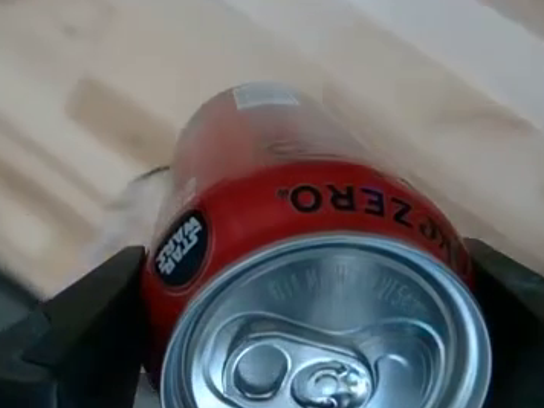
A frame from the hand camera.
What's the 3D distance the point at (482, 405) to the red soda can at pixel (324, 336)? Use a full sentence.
As the crow flies, the point at (482, 405) to the red soda can at pixel (324, 336) is 2.8cm.
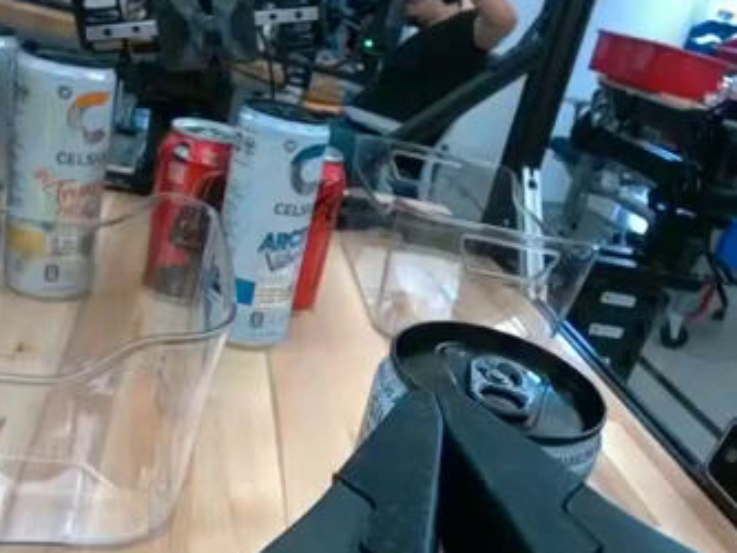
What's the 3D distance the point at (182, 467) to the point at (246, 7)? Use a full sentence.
As the crow flies, the point at (182, 467) to the point at (246, 7) is 33.5cm.
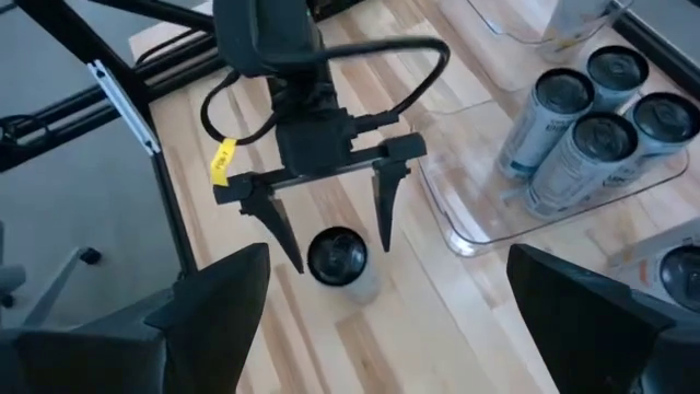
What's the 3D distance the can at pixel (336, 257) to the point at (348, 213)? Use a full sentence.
As the crow flies, the can at pixel (336, 257) to the point at (348, 213) is 18.4cm.
